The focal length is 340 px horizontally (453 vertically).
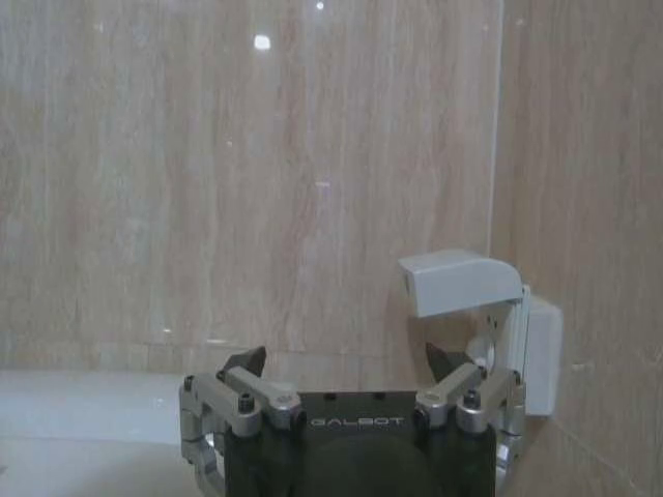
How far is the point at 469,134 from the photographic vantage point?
42.5 cm

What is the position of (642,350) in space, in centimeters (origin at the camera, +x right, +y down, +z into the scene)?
(21.9, 4.9, 23.4)

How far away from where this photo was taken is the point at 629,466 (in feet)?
0.796

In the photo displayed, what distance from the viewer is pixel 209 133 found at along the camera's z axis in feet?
1.438

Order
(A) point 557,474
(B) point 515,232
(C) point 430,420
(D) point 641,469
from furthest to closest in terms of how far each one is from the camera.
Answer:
(B) point 515,232
(A) point 557,474
(D) point 641,469
(C) point 430,420

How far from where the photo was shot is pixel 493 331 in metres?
0.350

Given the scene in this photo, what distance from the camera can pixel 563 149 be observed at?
31.2cm

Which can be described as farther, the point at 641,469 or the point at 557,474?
the point at 557,474

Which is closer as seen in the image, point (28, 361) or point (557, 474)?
point (557, 474)

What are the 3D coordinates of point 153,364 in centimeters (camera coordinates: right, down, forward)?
(-24.1, 10.8, 44.8)

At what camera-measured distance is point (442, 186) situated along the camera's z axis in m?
0.434

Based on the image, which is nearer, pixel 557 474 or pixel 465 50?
pixel 557 474

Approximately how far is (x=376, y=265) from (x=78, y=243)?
39.6 cm

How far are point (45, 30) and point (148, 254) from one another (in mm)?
257

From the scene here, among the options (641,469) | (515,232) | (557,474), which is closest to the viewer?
(641,469)

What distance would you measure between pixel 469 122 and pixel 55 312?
0.573 m

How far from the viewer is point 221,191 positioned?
1.448ft

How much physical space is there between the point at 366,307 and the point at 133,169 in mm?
338

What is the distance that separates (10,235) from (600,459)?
2.224 feet

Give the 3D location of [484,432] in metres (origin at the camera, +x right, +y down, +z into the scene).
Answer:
(0.055, 0.048, 0.121)

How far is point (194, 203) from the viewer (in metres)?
0.442

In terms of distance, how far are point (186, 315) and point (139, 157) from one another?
168 millimetres

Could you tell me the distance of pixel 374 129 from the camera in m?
0.435
